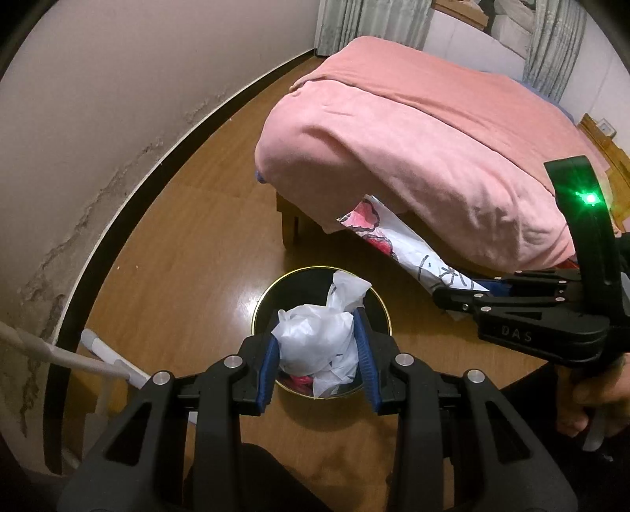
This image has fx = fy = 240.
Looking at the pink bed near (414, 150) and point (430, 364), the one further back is point (430, 364).
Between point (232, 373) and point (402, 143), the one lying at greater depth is point (402, 143).
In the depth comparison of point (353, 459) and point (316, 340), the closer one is point (316, 340).
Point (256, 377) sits 72 millimeters from the camera.
